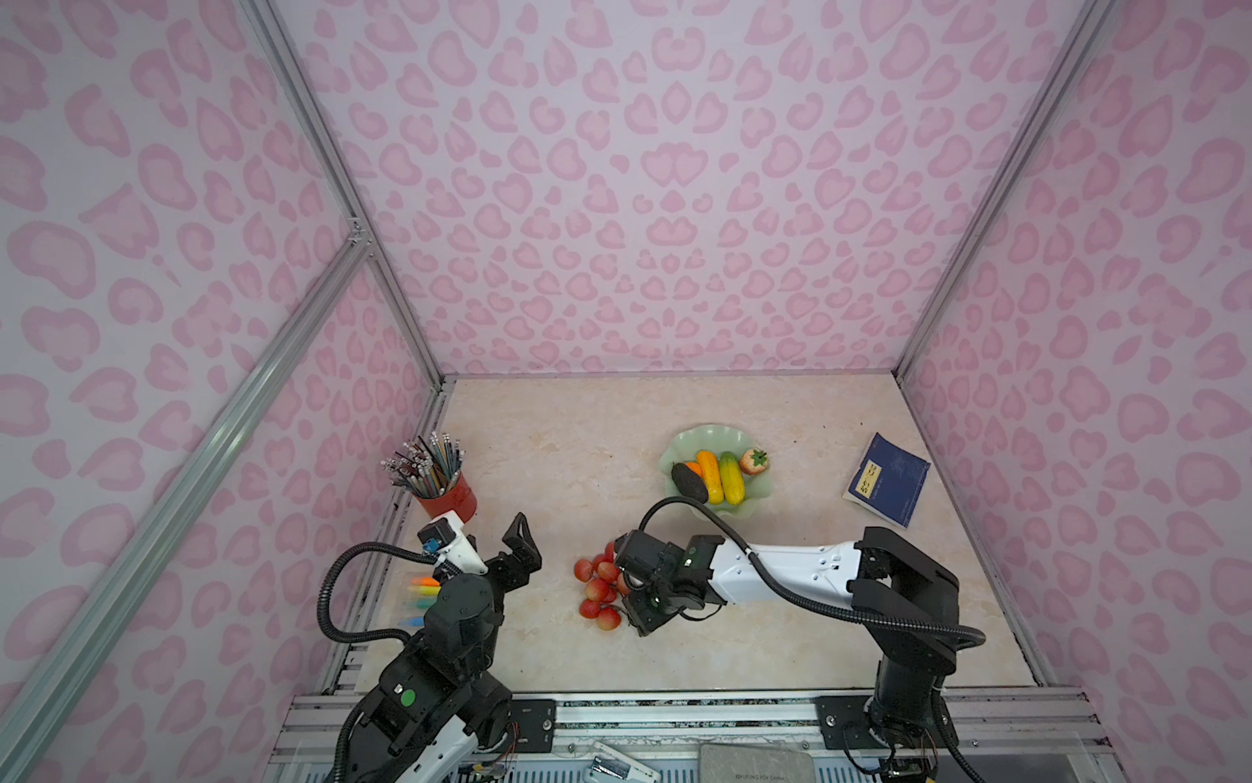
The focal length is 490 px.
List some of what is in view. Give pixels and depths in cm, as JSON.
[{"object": "dark fake avocado", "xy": [683, 476], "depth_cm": 96.5}, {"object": "red fake strawberry", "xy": [754, 460], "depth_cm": 96.4}, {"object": "blue notebook", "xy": [889, 478], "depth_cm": 102.5}]
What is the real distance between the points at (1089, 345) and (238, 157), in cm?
129.8
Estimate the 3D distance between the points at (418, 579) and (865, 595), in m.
0.78
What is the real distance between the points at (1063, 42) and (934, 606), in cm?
88.2
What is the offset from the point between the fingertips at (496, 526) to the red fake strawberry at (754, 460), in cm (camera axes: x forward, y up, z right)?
23.3, 7.7, 44.0
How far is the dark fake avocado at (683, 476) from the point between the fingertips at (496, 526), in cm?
38.3
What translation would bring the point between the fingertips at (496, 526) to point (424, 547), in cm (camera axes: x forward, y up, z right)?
-14.9, 0.8, -4.1
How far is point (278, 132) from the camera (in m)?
0.76
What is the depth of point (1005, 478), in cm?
94.3
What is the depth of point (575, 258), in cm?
102.8
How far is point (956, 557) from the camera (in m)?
0.93
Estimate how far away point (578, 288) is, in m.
1.07
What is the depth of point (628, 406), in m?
1.18
